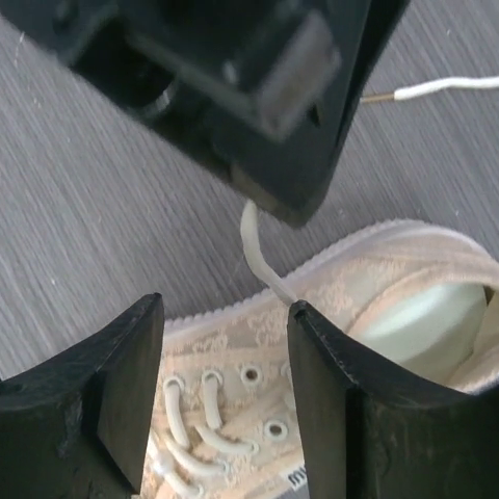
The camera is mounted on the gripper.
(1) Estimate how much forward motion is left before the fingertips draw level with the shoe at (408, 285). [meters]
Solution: around 0.015m
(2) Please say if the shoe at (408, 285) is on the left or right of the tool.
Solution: right
